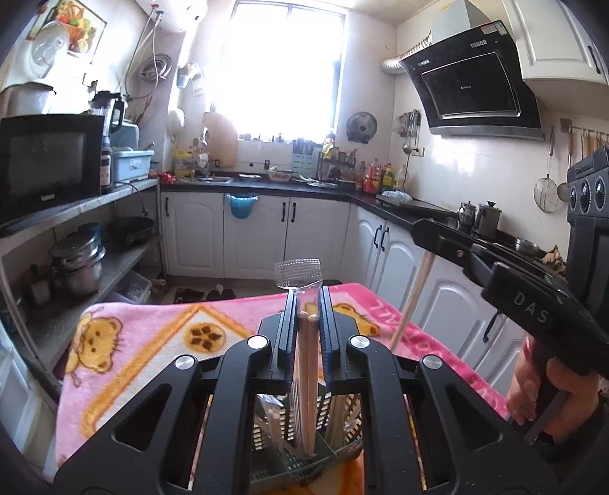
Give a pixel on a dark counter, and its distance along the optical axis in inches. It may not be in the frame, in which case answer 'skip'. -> x=377, y=206, 48.0 inches
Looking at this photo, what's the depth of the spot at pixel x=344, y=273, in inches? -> 64.0 inches or so.
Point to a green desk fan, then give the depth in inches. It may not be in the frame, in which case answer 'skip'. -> skip
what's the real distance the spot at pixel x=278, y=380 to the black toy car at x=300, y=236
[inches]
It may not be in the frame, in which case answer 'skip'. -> skip
